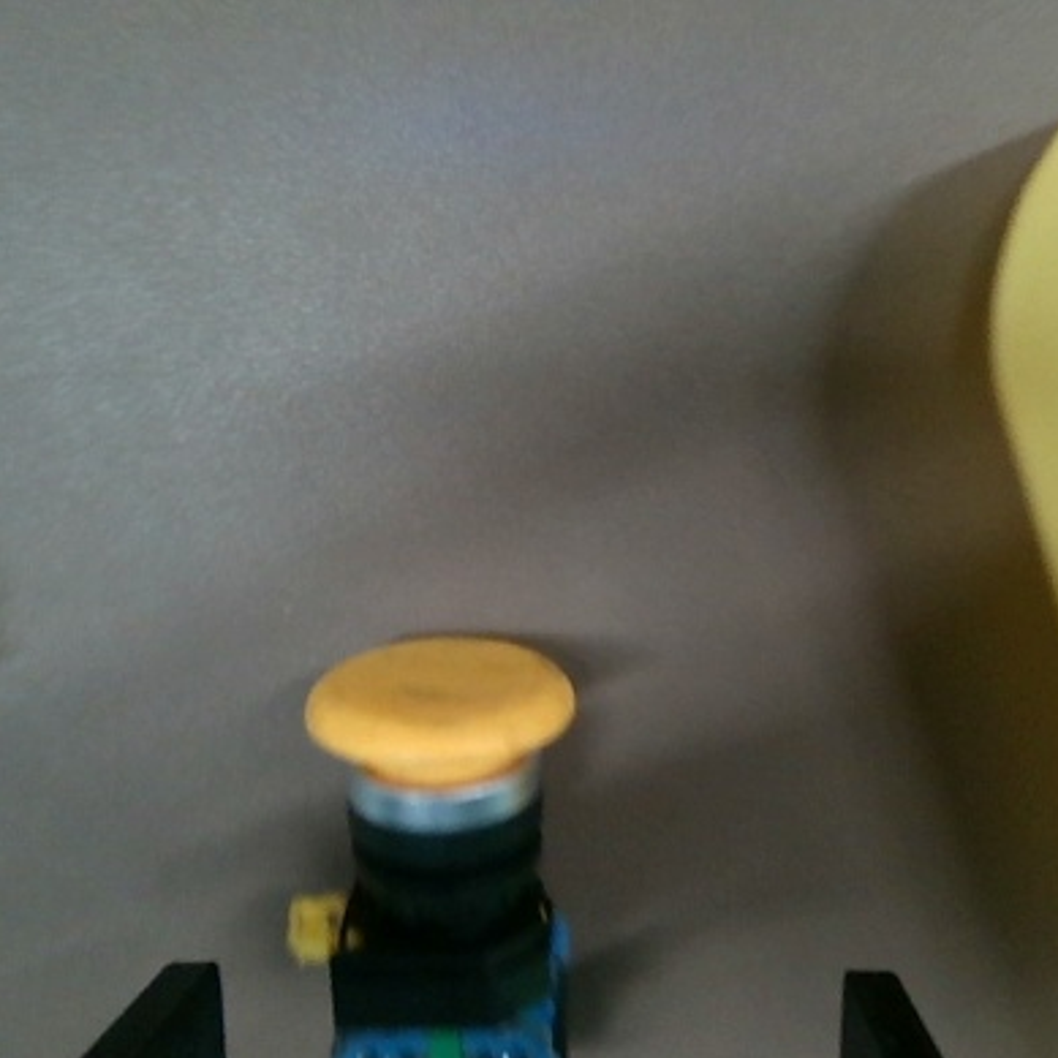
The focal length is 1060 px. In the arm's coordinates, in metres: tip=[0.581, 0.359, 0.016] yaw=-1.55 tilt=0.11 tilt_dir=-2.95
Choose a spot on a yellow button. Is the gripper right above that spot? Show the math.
Yellow button: pixel (439, 893)
Where the gripper would land: (544, 993)
Error right in the picture ~ -0.014 m
Error up in the picture ~ 0.021 m
Picture right, in the arm's axes = (cos(yaw), sin(yaw)) = (cos(-1.55), sin(-1.55)) = (0.021, -1.000)
Picture up, in the arm's axes = (-sin(yaw), cos(yaw)) = (1.000, 0.021)
Move = error right * picture right + error up * picture up = -0.014 * (0.021, -1.000) + 0.021 * (1.000, 0.021) = (0.021, 0.014) m
Target = tip + move = (0.581, 0.359) + (0.021, 0.014) = (0.602, 0.373) m
Length of the move = sqrt(0.021**2 + 0.014**2) = 0.025 m
Lined up (within 0.02 m)? 0.025 >= 0.02, so no
